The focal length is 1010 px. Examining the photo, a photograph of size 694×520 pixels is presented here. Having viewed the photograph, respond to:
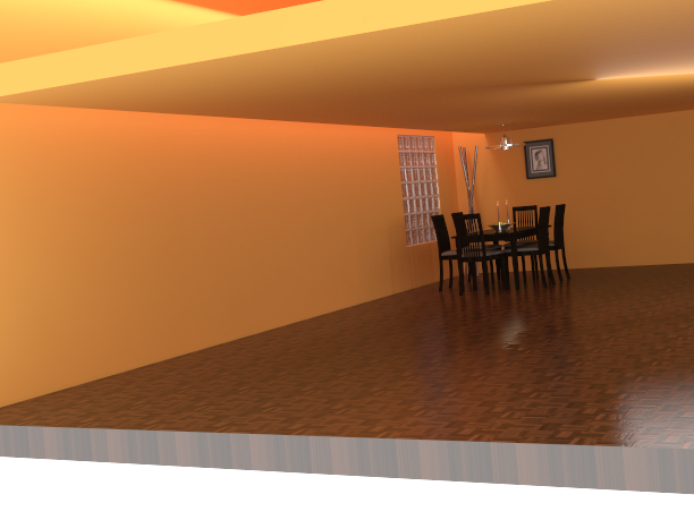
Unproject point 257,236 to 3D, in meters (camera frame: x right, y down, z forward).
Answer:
(-0.75, -0.20, 8.43)

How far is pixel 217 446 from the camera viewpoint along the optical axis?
185 inches

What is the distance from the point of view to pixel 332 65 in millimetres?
5067

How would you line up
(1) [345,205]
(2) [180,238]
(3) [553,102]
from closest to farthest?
(2) [180,238] < (3) [553,102] < (1) [345,205]

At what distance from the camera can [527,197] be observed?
39.8 feet

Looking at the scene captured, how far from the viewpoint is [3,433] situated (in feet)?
17.5

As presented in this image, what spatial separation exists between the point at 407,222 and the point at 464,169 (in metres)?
1.36

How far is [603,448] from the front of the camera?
3877 millimetres

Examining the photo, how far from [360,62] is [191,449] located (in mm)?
2074

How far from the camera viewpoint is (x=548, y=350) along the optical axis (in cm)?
620

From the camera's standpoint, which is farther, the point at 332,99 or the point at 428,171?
the point at 428,171

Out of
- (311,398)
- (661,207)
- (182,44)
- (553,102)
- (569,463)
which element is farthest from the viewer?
(661,207)

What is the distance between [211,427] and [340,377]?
1.22 metres

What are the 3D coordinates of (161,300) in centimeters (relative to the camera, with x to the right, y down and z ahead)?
(-133, 29, 725)

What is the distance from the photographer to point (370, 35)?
14.0ft

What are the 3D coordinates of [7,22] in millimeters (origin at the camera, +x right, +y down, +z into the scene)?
(-2065, -1447, 6042)

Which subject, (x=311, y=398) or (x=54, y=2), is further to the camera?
(x=54, y=2)

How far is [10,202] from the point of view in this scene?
19.7 feet

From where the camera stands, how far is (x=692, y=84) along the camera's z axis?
7.97 metres

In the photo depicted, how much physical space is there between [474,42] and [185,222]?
344cm

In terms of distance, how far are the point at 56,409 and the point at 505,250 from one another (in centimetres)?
562

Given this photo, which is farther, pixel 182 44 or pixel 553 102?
pixel 553 102

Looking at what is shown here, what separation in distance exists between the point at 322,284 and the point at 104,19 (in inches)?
136
